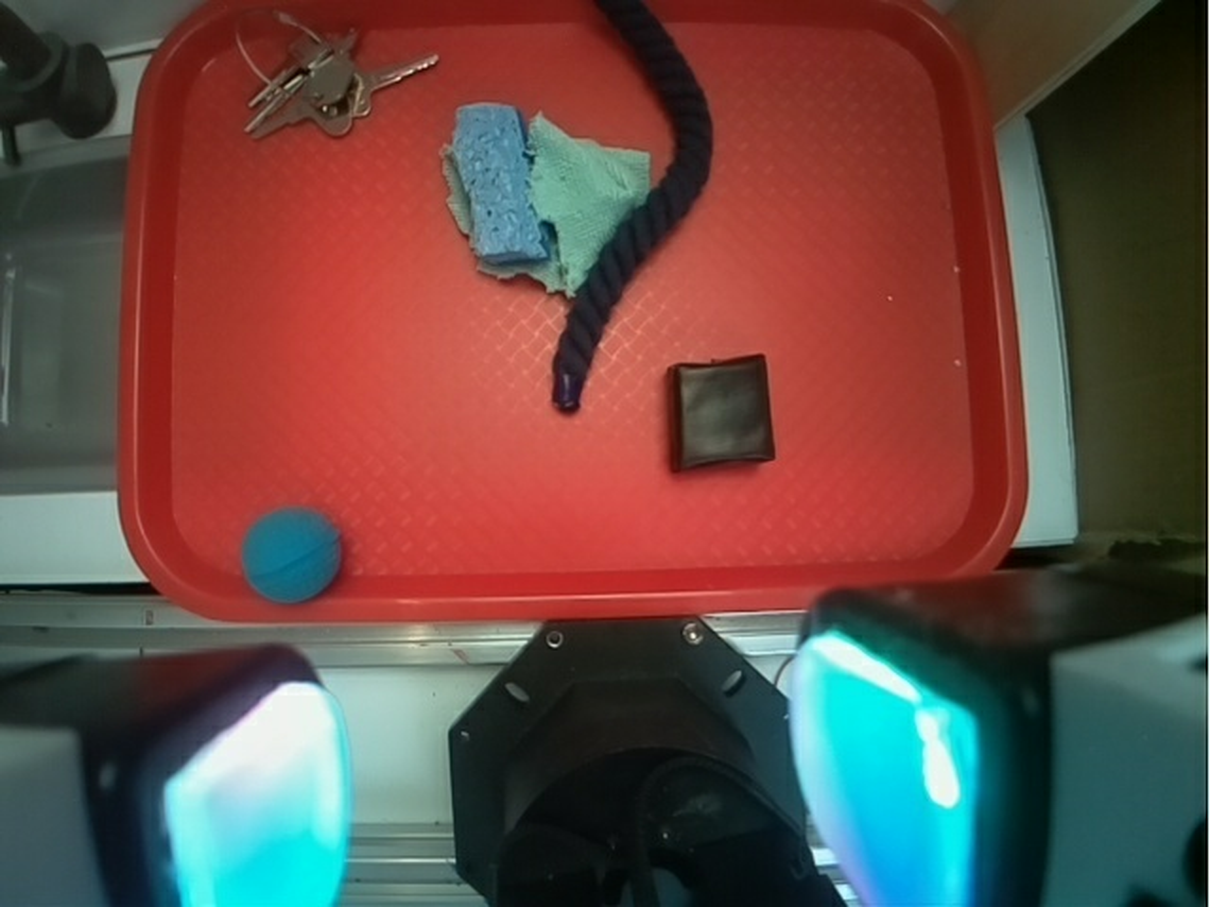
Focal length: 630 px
the ball, width
Tell me briefly.
Best guess: 3.7 cm.
How far back from the lens is the ball? Tell me briefly.
24.0 cm or so.
